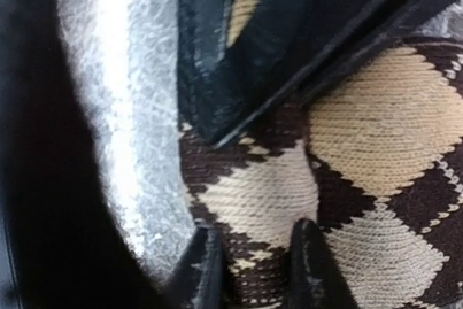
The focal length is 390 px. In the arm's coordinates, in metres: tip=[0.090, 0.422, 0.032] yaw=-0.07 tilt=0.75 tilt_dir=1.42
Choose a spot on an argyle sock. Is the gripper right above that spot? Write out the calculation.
Argyle sock: at (401, 160)
Where the gripper would land: (256, 243)
Gap right in the image ≈ 0.033 m
Gap up in the image ≈ 0.017 m
Image right, in the arm's axes = (cos(yaw), sin(yaw)) = (cos(-0.07), sin(-0.07)) = (0.998, -0.070)
Image up, in the arm's axes = (-sin(yaw), cos(yaw)) = (0.070, 0.998)
Move = gap right · image right + gap up · image up = 0.033 · (0.998, -0.070) + 0.017 · (0.070, 0.998) = (0.034, 0.015) m
Target = tip + move = (0.090, 0.422) + (0.034, 0.015) = (0.124, 0.437) m
Distance to move = √(0.034² + 0.015²) = 0.037 m
Lined up (within 0.02 m)? 0.037 ≥ 0.02, so no
